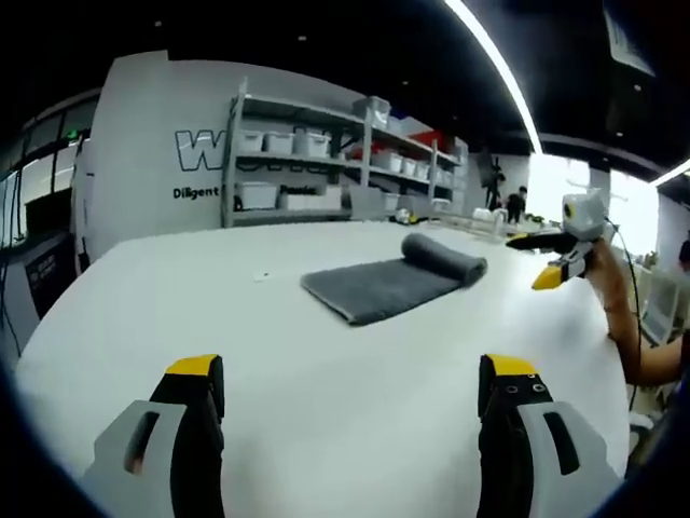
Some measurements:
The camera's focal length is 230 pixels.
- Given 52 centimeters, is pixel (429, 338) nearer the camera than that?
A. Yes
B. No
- A
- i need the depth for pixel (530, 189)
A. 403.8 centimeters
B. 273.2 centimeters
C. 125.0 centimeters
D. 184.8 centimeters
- A
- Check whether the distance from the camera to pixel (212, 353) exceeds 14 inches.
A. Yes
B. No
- B
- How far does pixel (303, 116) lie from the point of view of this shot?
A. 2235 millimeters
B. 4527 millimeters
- A
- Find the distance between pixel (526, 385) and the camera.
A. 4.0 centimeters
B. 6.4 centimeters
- B
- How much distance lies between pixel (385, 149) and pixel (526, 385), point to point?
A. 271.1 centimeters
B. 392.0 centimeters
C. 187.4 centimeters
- B
